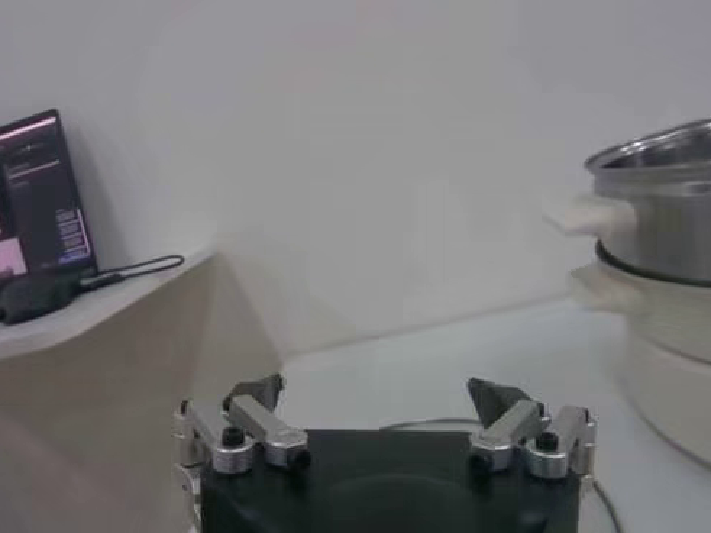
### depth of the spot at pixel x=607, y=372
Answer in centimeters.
Around 47.7 cm.

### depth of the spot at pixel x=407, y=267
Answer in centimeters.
Around 70.7 cm.

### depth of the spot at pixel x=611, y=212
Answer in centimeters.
Around 32.5 cm.

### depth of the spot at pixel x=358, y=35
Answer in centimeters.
Around 64.2 cm.

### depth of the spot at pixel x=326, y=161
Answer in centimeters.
Around 68.7 cm.

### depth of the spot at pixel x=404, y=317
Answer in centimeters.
Around 72.5 cm.

